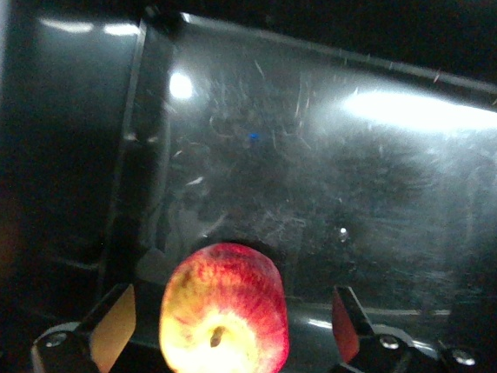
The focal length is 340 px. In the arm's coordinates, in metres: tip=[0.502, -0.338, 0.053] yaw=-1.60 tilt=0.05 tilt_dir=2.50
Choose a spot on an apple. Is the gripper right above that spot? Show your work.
Apple: pixel (225, 311)
Where the gripper would land: (233, 305)
Gap right in the picture ≈ -0.003 m
Gap up in the picture ≈ 0.001 m
Picture right, in the arm's axes = (cos(yaw), sin(yaw)) = (cos(-1.60), sin(-1.60)) = (-0.029, -1.000)
Picture up, in the arm's axes = (-sin(yaw), cos(yaw)) = (1.000, -0.029)
Move = gap right × picture right + gap up × picture up = -0.003 × (-0.029, -1.000) + 0.001 × (1.000, -0.029) = (0.001, 0.003) m
New position = tip + move = (0.502, -0.338) + (0.001, 0.003) = (0.503, -0.335) m
Distance to move = √(0.001² + 0.003²) = 0.003 m
Lined up (within 0.02 m)? 0.003 < 0.02, so yes
